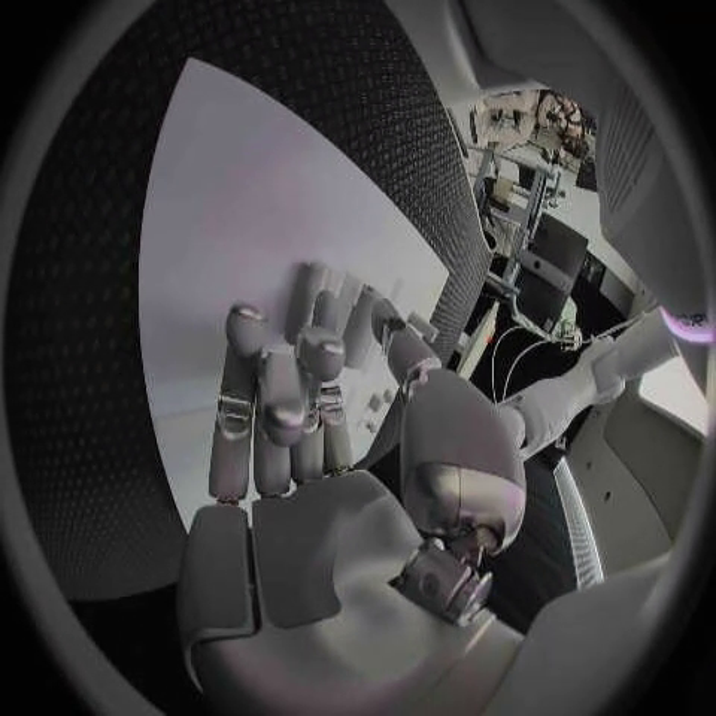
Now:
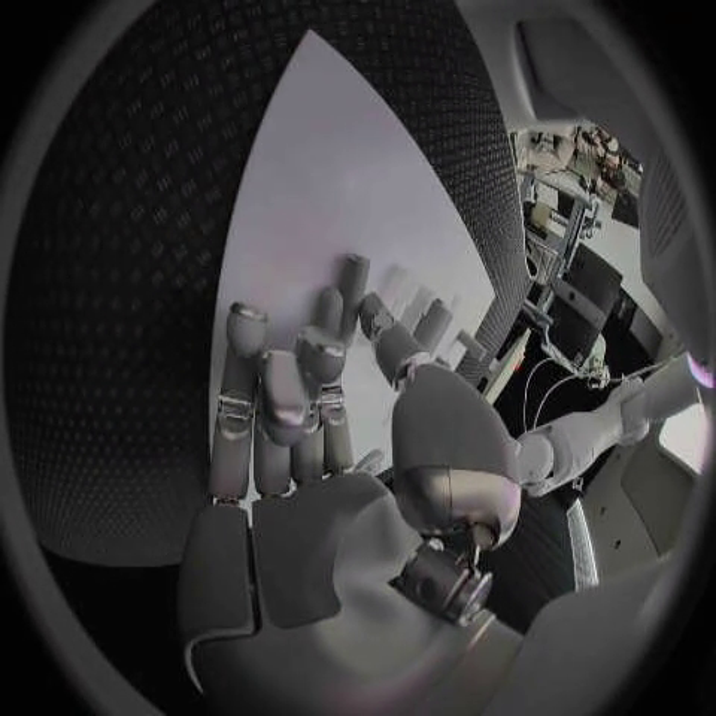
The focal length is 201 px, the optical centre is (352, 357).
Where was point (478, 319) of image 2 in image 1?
[432, 300]
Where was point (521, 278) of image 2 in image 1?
[477, 255]
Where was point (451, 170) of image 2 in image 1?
[380, 163]
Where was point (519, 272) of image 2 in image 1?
[475, 250]
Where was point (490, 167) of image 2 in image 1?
[428, 152]
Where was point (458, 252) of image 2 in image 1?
[399, 242]
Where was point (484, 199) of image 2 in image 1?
[424, 184]
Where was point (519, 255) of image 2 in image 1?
[474, 234]
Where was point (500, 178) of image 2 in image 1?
[442, 161]
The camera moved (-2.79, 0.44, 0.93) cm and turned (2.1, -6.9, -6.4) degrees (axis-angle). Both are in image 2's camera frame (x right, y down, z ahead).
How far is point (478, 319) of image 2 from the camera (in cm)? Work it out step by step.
In image 1: (432, 300)
Lens distortion: too large to triangulate
Depth ≈ 30.7 cm
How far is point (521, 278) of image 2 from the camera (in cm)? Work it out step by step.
In image 1: (477, 255)
Lens distortion: too large to triangulate
Depth ≈ 39.4 cm
